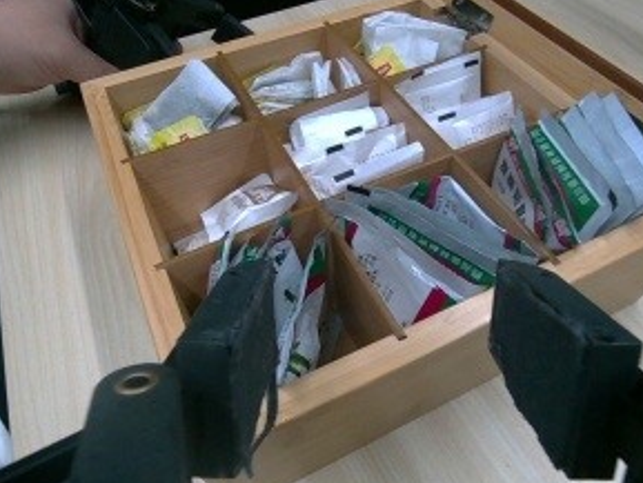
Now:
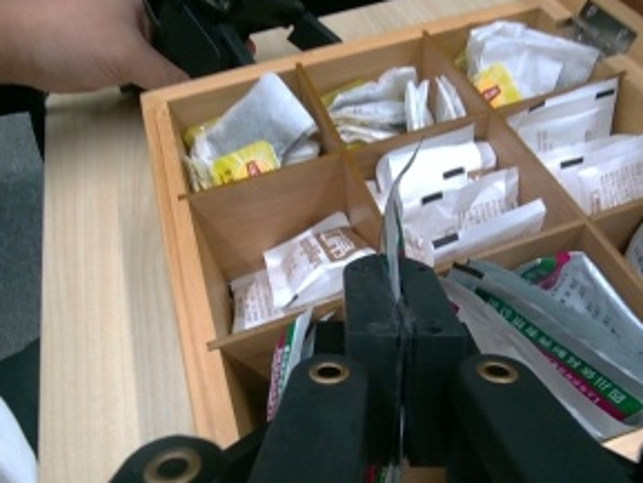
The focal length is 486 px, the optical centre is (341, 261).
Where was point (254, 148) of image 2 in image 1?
[185, 122]
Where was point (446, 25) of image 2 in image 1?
[344, 16]
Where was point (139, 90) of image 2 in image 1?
[76, 83]
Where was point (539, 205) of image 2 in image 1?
[417, 146]
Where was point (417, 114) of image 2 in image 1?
[321, 87]
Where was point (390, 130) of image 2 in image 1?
[302, 104]
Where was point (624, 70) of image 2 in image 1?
[484, 44]
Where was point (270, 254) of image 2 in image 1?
[206, 214]
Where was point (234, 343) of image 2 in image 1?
[178, 264]
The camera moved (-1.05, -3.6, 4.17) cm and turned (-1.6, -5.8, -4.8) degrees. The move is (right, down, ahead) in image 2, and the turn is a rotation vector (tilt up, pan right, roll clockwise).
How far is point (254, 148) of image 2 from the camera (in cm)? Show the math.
In image 1: (185, 122)
Lens distortion: small
With the camera's turn undone = (185, 122) rotated by (1.6, 5.8, 4.8) degrees = (249, 101)
Disparity in y = 101 - 148 = -47 px
Pixels from centre = 101 - 261 = -160 px
Depth = (focal length × move down - pixels from centre × move ahead) / disparity = (486 × (-3.6) - (-160) × 4.17) / (-47) = (-1749.6 - (-667.2)) / (-47) = -1082.4 / (-47) = 23.0 cm
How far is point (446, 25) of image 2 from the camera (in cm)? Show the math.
In image 1: (344, 16)
Lens distortion: small
With the camera's turn undone = (344, 16) rotated by (1.6, 5.8, 4.8) degrees = (415, 0)
Disparity in x = 415 - 446 = -31 px
Pixels from centre = 415 - 341 = 74 px
Depth = (focal length × move right - pixels from centre × move ahead) / disparity = (486 × (-1.05) - 74 × 4.17) / (-31) = (-510.3 - 308.58) / (-31) = -818.88 / (-31) = 26.4 cm
